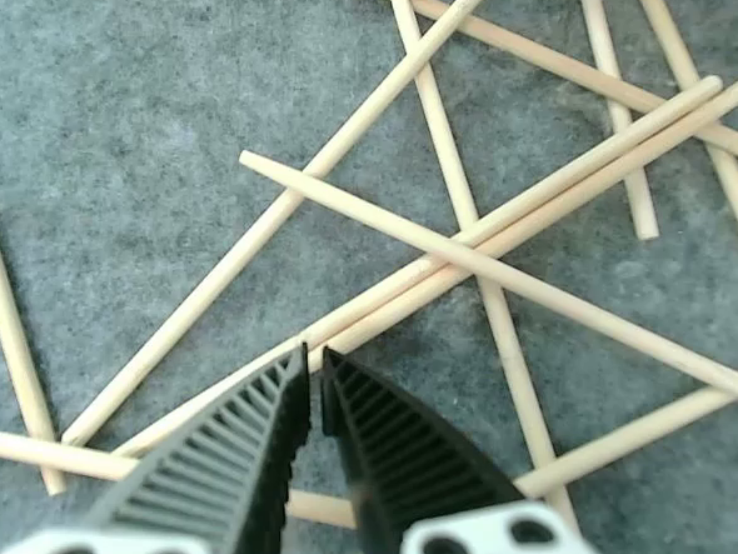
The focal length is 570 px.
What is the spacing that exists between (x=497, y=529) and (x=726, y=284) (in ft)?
0.411

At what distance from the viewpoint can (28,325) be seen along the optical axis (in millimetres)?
162

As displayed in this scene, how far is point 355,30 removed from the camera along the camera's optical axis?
0.560 feet

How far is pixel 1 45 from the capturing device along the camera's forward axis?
0.168 metres

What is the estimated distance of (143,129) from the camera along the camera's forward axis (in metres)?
0.167

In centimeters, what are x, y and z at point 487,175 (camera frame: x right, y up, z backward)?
(3.4, 2.9, -16.5)

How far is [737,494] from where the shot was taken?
15.7 cm

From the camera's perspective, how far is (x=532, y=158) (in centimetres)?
16.6

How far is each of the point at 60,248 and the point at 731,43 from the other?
0.674 feet

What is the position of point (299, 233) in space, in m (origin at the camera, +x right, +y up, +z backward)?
(-0.020, 0.013, -0.163)

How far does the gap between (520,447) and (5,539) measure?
0.145 m

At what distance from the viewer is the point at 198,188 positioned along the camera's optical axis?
16.6 centimetres

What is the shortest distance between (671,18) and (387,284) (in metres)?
0.116

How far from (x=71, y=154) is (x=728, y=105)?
0.188 m

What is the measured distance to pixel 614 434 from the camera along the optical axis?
0.511ft

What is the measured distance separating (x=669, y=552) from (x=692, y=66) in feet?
0.448

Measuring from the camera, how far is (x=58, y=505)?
15.8 cm

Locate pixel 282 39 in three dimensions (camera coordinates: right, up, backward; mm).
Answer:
(-26, 71, -170)
